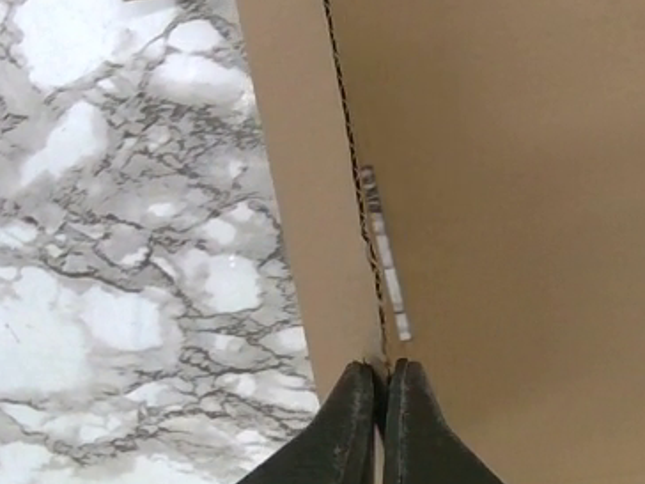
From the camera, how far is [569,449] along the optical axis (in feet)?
0.813

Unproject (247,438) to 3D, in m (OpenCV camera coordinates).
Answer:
(-0.027, 0.072, 0.283)

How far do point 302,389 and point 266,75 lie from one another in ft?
0.351

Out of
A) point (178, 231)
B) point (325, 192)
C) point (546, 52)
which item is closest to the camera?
point (546, 52)

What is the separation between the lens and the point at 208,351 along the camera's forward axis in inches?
10.99

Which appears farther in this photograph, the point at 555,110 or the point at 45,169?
the point at 45,169

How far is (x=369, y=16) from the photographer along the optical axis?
0.778 ft

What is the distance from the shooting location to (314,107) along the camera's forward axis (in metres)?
0.242

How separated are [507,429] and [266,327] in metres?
0.090

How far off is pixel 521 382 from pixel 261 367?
3.59 inches

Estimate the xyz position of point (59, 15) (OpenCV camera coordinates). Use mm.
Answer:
(-85, -74, 267)

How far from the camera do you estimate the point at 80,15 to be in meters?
0.265

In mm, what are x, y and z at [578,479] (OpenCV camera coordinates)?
(87, 81, 249)

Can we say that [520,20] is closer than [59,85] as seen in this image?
Yes

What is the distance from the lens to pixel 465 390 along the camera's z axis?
0.254 m

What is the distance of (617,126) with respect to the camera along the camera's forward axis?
222 millimetres

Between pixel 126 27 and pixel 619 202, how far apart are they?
0.167 m

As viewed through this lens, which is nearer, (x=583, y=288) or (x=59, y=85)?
(x=583, y=288)

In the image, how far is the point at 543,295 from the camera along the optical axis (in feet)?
0.786

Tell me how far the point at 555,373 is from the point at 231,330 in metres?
0.113

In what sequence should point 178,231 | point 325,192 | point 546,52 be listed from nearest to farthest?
1. point 546,52
2. point 325,192
3. point 178,231

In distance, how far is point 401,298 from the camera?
0.254 meters

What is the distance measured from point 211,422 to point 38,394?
2.76 inches
